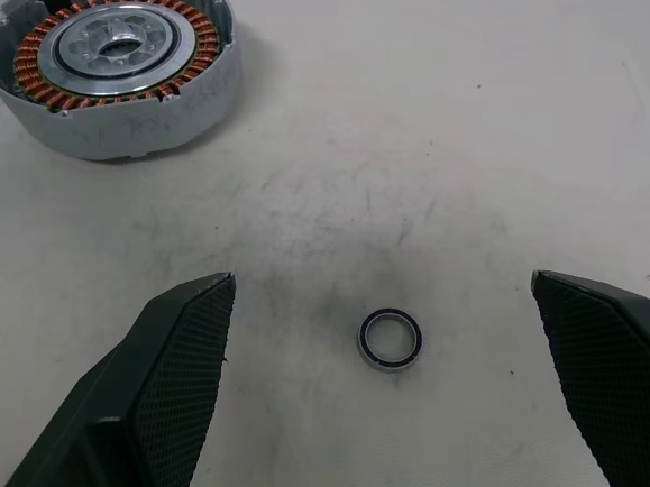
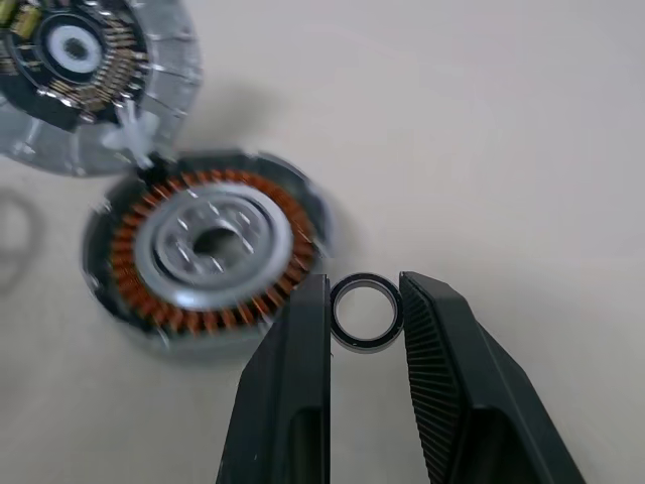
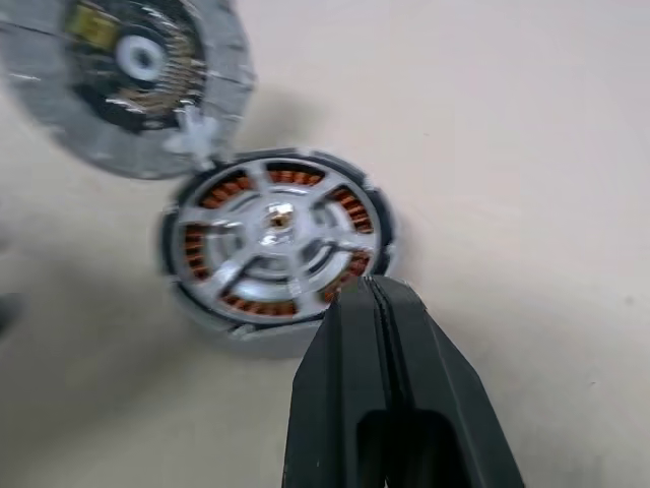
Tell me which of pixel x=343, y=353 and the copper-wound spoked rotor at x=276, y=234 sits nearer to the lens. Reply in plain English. Looking at pixel x=343, y=353 and the copper-wound spoked rotor at x=276, y=234, the camera sits closer to pixel x=343, y=353.
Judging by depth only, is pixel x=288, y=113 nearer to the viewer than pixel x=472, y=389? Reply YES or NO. NO.
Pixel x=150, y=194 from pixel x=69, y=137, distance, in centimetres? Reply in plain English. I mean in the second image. A string stretched from pixel x=150, y=194 to pixel x=69, y=137 would measure 3.5 cm.
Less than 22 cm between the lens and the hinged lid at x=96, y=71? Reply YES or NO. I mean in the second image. YES.
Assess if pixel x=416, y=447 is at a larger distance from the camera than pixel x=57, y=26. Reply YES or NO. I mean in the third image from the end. NO.
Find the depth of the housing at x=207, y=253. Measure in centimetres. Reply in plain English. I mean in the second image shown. In camera coordinates, the housing at x=207, y=253 has a depth of 15.0 cm.
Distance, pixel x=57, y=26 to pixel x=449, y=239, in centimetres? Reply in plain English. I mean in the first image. distance from pixel x=57, y=26 to pixel x=449, y=239 is roughly 17.6 cm
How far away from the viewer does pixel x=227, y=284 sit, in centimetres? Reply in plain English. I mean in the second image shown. Along the camera's viewing axis, pixel x=227, y=284 is 14.2 cm out.
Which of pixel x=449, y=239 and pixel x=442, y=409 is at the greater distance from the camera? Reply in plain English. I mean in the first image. As for pixel x=449, y=239 and pixel x=442, y=409, the farther away is pixel x=449, y=239.
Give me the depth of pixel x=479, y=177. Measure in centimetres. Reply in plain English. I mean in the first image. Pixel x=479, y=177 has a depth from the camera of 17.1 cm.
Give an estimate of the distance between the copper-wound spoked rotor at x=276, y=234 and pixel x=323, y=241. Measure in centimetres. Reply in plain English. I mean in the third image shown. The direct distance between the copper-wound spoked rotor at x=276, y=234 and pixel x=323, y=241 works out to 1.8 cm.
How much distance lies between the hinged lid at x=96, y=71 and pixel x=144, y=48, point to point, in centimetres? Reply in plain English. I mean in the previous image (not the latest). Pixel x=144, y=48 lies at a distance from the hinged lid at x=96, y=71 of about 2.1 cm.
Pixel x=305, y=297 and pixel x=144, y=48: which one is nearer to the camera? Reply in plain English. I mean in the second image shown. Depth-wise, of pixel x=305, y=297 and pixel x=144, y=48, the nearer is pixel x=305, y=297.
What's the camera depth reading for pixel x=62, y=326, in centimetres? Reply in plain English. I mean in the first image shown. The camera sees pixel x=62, y=326 at a depth of 13.5 cm.
